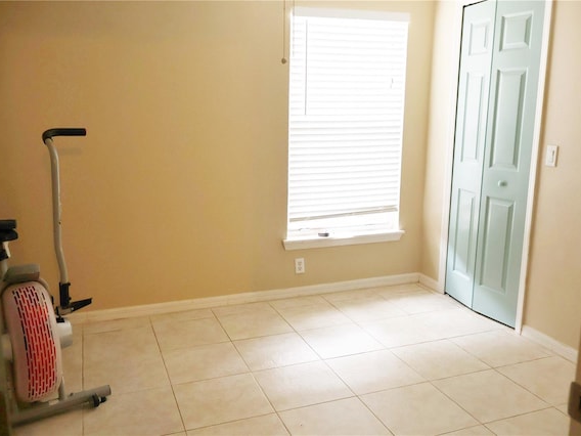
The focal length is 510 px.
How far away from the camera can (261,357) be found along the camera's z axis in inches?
118

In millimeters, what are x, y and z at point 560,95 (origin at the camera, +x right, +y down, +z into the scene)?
(1552, -704, 2908)

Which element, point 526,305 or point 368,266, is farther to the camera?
point 368,266

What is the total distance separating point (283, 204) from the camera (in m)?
3.82

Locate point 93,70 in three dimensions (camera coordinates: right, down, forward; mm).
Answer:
(-1228, -923, 3218)

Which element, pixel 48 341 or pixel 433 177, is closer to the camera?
pixel 48 341

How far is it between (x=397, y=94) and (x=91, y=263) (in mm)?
2573

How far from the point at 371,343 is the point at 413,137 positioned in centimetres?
177

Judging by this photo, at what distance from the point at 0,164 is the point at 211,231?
1370 millimetres

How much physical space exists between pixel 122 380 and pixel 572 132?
111 inches

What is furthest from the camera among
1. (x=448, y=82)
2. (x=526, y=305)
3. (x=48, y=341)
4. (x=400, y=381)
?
(x=448, y=82)

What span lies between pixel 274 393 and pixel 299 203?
1631 millimetres

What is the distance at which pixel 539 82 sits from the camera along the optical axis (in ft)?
9.90

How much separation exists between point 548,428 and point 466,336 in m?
1.00

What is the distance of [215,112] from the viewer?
352 centimetres

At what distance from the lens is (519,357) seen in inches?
118

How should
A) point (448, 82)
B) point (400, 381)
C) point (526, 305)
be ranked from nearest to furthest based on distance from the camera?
1. point (400, 381)
2. point (526, 305)
3. point (448, 82)

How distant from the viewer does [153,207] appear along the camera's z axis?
350cm

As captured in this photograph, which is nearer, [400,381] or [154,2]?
[400,381]

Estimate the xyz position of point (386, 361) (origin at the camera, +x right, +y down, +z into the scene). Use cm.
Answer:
(56, 83, 295)

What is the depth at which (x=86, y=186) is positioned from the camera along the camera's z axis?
332 cm

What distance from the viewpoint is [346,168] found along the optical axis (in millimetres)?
3954

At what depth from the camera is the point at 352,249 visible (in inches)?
162
